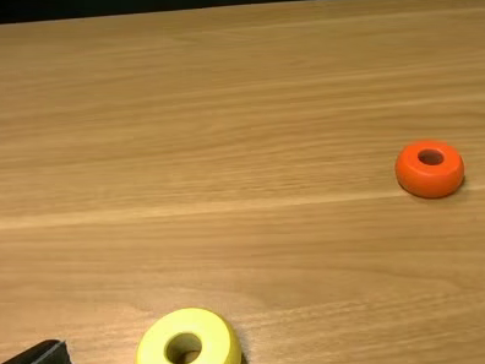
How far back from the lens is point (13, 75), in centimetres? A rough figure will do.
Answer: Approximately 50 centimetres.
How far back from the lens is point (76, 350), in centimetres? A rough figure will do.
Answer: Estimated at 25 centimetres.
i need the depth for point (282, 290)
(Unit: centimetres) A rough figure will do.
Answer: Close to 26 centimetres.
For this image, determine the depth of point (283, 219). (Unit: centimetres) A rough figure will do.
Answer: Roughly 30 centimetres from the viewpoint.
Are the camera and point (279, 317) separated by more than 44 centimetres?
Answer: nope
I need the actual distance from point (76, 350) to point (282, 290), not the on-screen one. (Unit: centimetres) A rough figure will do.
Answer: Estimated: 11 centimetres.
